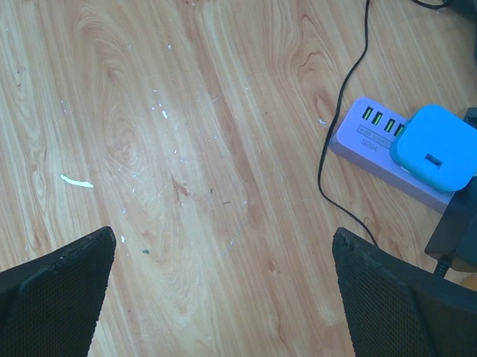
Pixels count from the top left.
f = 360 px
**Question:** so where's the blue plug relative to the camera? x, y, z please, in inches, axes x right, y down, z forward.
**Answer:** 6.5, -1.3, 11.6

